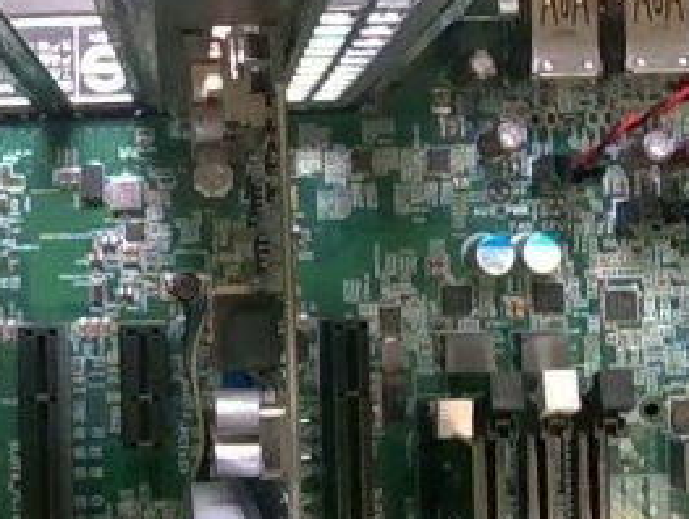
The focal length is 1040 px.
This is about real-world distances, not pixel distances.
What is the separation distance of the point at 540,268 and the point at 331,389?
0.05 meters

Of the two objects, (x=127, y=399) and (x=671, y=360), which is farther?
(x=671, y=360)

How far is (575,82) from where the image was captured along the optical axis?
8.77 inches

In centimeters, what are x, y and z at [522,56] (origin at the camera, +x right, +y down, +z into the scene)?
(3.4, -4.0, 21.3)

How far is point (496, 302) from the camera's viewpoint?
0.22m

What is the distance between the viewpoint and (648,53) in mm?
210

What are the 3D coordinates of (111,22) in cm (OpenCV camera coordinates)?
(-3.1, -3.2, 13.4)

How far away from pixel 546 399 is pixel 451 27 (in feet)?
0.25

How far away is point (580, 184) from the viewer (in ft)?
0.73

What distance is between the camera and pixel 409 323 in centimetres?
21.9

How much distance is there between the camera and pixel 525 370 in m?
0.22

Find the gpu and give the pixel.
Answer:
(239, 441)

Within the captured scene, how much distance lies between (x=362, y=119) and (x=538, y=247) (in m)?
0.04

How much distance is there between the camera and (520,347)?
0.22m

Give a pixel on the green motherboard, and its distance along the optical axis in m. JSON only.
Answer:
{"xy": [27, 218], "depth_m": 0.209}

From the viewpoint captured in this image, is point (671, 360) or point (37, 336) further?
point (671, 360)

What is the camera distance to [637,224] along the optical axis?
8.80 inches
